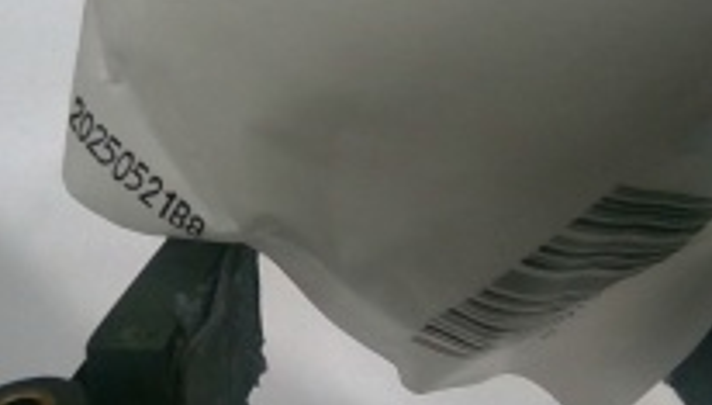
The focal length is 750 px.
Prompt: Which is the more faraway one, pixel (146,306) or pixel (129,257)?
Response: pixel (129,257)

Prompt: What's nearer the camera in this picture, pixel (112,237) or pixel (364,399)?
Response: pixel (364,399)

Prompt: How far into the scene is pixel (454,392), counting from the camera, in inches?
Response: 6.1

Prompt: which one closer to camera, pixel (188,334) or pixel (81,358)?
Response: pixel (188,334)

